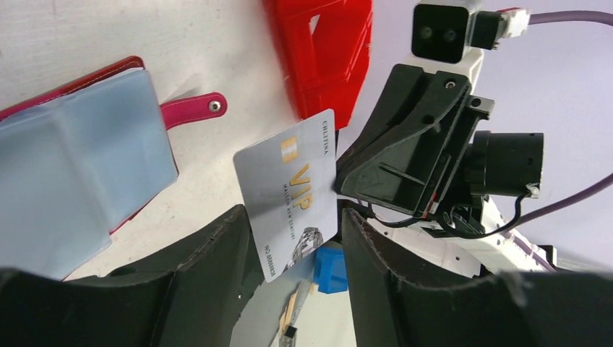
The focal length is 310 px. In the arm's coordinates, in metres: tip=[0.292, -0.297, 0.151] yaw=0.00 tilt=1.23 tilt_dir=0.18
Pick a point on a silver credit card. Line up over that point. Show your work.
Silver credit card: pixel (289, 191)
Going straight down, the gripper lands at: (271, 206)
Gap right in the image: about 0.009 m
Gap up in the image: about 0.004 m
Image right, in the arm's axes = (cos(yaw), sin(yaw)) = (cos(0.00), sin(0.00)) = (1.000, 0.000)
Image up, in the arm's axes = (-sin(yaw), cos(yaw)) = (0.000, 1.000)
Move = gap right * image right + gap up * image up = 0.009 * (1.000, 0.000) + 0.004 * (0.000, 1.000) = (0.009, 0.004) m
Target = tip + move = (0.292, -0.297) + (0.009, 0.004) = (0.301, -0.293) m
Length of the move = sqrt(0.009^2 + 0.004^2) = 0.010 m
Already lined up (within 0.02 m)? 0.010 < 0.02, so yes
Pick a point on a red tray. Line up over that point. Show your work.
Red tray: pixel (325, 50)
Going straight down, the gripper lands at: (271, 206)
Gap right in the image: about 0.348 m
Gap up in the image: about -0.047 m, ignoring height (the point only appears above the landing spot because of the viewpoint)
Image right, in the arm's axes = (cos(yaw), sin(yaw)) = (cos(0.00), sin(0.00)) = (1.000, 0.000)
Image up, in the arm's axes = (-sin(yaw), cos(yaw)) = (0.000, 1.000)
Move = gap right * image right + gap up * image up = 0.348 * (1.000, 0.000) + (-0.047) * (0.000, 1.000) = (0.348, -0.047) m
Target = tip + move = (0.292, -0.297) + (0.348, -0.047) = (0.640, -0.344) m
Length of the move = sqrt(0.348^2 + (-0.047)^2) = 0.351 m
Already lined up (within 0.02 m)? 0.351 >= 0.02, so no
